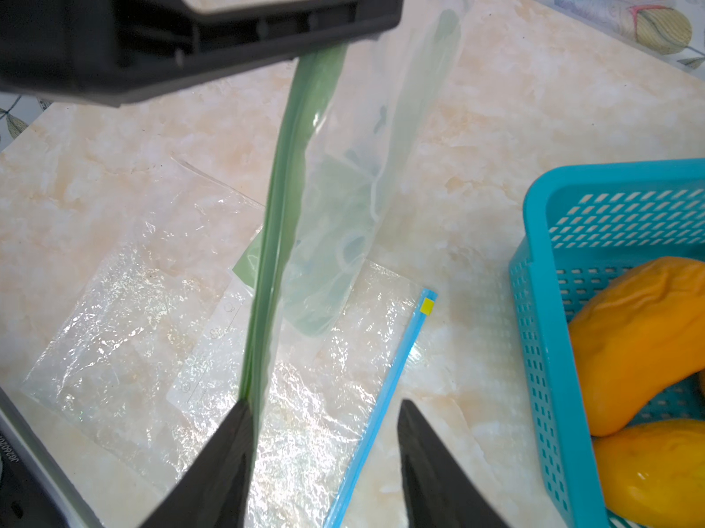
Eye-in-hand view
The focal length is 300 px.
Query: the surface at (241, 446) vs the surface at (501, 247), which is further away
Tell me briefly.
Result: That's the surface at (501, 247).
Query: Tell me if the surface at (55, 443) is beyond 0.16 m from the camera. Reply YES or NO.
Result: YES
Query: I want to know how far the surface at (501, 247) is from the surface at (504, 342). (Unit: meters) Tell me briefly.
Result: Around 0.086 m.
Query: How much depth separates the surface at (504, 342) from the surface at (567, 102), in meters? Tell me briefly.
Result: 0.056 m.
